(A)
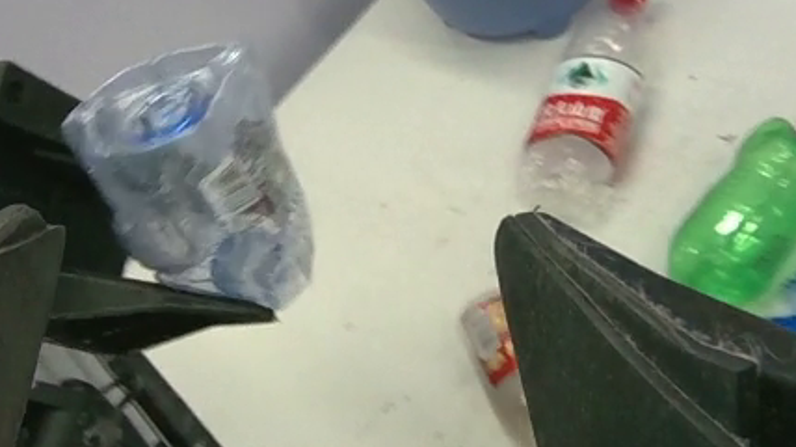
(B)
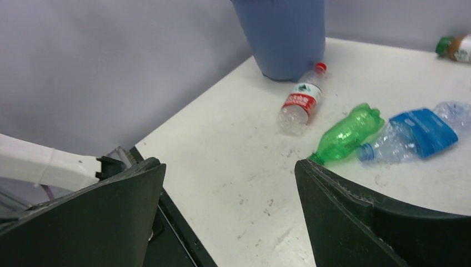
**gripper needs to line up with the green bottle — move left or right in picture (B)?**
right

